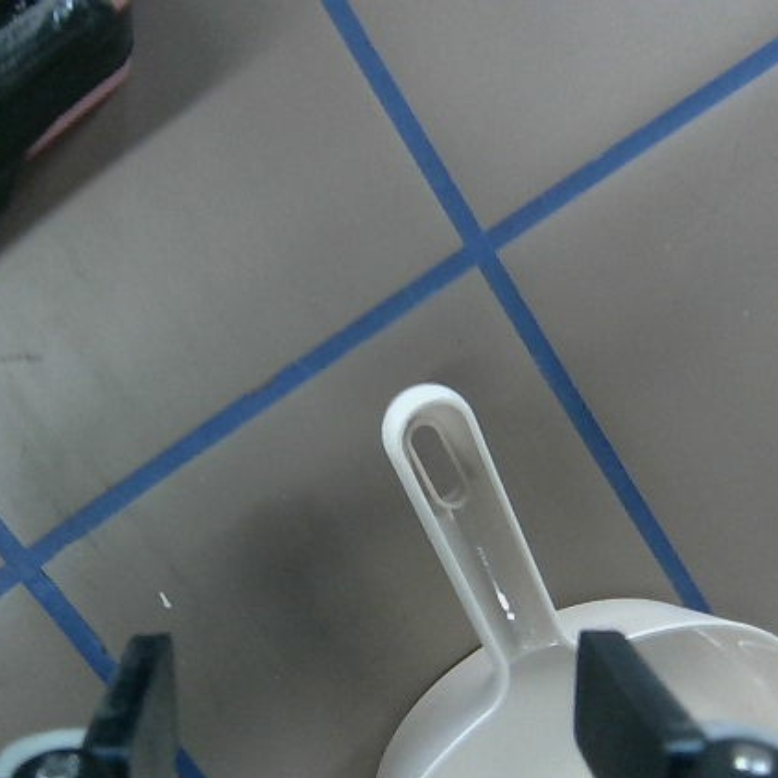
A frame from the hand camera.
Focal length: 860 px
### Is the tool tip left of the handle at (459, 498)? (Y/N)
Y.

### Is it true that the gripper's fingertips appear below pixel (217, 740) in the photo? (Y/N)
N.

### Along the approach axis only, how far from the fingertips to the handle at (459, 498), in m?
About 0.226 meters along the axis.

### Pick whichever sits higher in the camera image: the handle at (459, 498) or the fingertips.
The handle at (459, 498) is higher in the camera image.

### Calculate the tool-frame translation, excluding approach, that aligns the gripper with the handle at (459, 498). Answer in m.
Go 0.048 meters right and 0.034 meters down.

